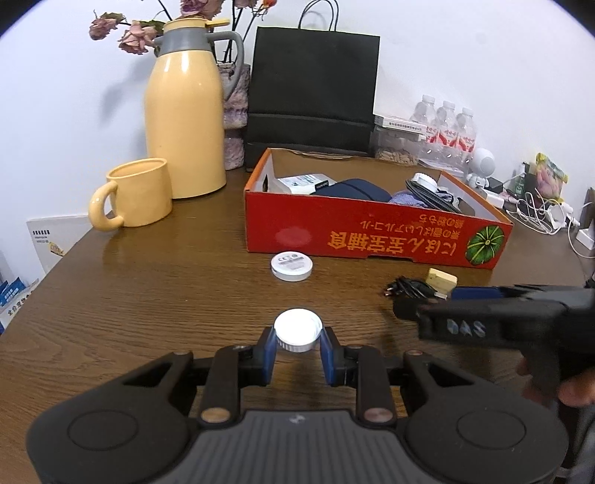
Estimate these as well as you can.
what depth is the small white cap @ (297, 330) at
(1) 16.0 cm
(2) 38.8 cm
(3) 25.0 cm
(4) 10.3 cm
(1)
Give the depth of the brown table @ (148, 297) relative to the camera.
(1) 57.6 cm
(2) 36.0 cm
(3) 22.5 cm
(3)
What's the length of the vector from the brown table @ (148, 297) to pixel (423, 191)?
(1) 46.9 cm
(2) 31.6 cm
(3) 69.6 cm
(2)
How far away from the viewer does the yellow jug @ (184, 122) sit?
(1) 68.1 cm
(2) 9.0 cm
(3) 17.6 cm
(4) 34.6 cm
(4)
